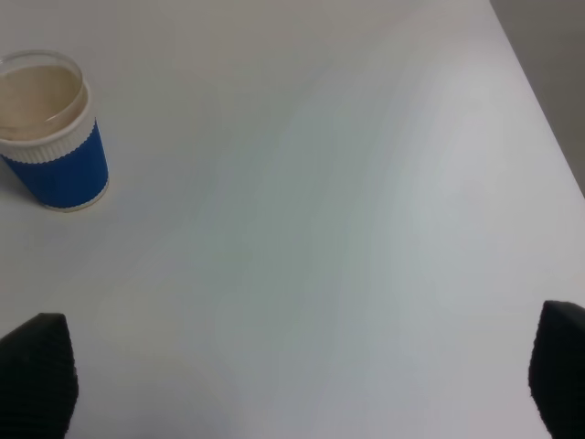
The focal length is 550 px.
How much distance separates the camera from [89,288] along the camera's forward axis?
376 millimetres

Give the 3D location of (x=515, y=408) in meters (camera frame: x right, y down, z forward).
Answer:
(0.134, 0.110, 0.332)

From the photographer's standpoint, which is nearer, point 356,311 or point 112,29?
point 356,311

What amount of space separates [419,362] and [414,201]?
0.438 feet

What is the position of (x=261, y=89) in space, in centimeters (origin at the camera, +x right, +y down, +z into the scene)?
(-2.6, -12.4, 50.9)

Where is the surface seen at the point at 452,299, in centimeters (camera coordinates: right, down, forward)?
(11.0, 5.2, 37.6)

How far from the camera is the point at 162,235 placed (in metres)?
0.405

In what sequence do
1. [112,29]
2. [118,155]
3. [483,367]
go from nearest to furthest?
[483,367] < [118,155] < [112,29]

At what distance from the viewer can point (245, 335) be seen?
0.357 meters

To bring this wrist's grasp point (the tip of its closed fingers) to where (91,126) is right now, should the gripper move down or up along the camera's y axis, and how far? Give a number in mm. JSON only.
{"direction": "up", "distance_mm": 95}

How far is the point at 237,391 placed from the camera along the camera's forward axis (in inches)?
13.14

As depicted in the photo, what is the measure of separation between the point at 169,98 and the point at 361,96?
0.572 feet

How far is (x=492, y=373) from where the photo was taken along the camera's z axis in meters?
0.345

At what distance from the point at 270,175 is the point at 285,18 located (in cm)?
22.3

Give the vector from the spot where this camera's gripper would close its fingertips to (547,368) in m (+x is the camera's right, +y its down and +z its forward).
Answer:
(0.049, -0.001, -0.004)

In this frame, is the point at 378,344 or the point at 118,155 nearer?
the point at 378,344

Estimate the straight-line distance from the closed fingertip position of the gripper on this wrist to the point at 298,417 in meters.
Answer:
0.222

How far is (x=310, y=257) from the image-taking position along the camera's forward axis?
0.395 m

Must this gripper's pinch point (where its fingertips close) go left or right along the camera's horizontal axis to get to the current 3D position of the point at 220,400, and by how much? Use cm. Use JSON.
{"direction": "left", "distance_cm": 4.6}

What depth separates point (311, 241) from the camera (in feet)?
1.324

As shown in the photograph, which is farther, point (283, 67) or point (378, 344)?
point (283, 67)

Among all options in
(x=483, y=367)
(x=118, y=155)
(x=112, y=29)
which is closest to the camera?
(x=483, y=367)

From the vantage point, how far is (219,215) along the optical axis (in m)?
0.417

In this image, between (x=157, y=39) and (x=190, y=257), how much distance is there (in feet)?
0.877

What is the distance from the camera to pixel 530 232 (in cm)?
41.3

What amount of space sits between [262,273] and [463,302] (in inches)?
5.46

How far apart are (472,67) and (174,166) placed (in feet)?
0.992
